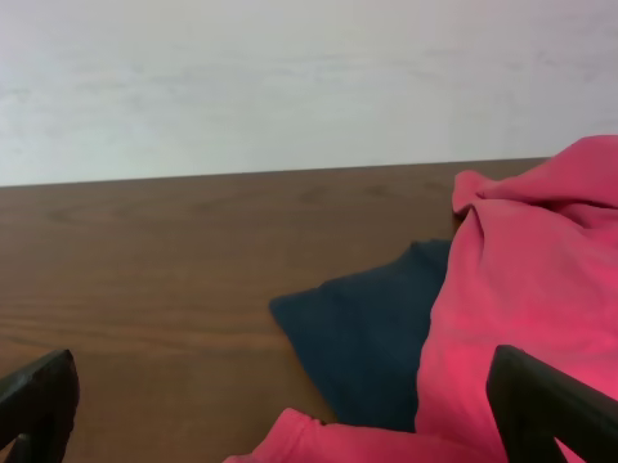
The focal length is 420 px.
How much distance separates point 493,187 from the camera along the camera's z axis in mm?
458

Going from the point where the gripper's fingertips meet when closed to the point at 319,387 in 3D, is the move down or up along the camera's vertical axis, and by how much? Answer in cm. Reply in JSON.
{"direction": "down", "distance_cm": 7.2}

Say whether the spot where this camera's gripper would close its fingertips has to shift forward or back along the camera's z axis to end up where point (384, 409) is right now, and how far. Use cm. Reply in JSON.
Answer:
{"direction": "forward", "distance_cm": 17.4}

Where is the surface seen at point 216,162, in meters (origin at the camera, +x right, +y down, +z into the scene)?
(-0.133, -0.099, 0.594)

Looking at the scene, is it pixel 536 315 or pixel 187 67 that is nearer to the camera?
pixel 536 315

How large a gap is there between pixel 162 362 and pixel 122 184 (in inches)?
14.35

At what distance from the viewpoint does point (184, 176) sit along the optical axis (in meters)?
0.603

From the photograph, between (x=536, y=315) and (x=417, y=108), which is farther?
(x=417, y=108)

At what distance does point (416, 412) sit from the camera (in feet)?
0.874

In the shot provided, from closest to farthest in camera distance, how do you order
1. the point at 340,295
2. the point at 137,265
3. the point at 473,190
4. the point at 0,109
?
the point at 340,295 → the point at 137,265 → the point at 473,190 → the point at 0,109

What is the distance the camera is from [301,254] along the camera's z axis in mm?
424

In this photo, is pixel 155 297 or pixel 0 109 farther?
pixel 0 109

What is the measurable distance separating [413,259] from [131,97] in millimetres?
420

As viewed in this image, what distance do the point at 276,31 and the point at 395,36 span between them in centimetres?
14.6

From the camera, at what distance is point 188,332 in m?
0.335

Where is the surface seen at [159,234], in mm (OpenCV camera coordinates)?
(-172, 4, 466)

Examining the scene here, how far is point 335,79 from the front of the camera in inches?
21.20

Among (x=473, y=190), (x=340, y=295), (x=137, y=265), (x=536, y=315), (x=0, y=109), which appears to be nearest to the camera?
(x=536, y=315)

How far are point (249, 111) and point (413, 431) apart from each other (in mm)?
437

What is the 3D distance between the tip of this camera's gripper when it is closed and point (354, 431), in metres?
0.171

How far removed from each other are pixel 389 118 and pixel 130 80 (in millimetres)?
347

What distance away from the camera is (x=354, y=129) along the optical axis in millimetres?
572

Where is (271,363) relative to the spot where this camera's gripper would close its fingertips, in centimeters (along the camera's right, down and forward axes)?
(-2.1, 6.3, 21.2)

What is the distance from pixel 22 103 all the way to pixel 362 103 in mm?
466

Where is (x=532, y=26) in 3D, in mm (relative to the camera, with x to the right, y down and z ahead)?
(266, -246, 514)

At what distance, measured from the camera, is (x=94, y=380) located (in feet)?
0.969

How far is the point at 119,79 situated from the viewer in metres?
0.533
